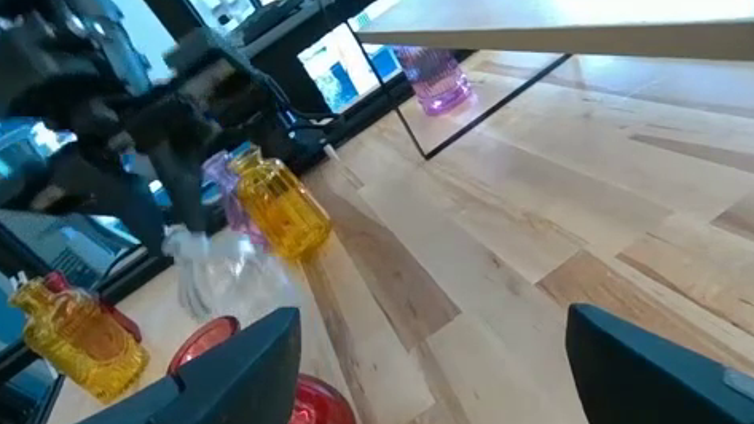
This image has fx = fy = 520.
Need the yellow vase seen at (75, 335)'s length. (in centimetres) Somewhere around 13.3 cm.
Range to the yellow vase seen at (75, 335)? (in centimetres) Around 48.0 cm.
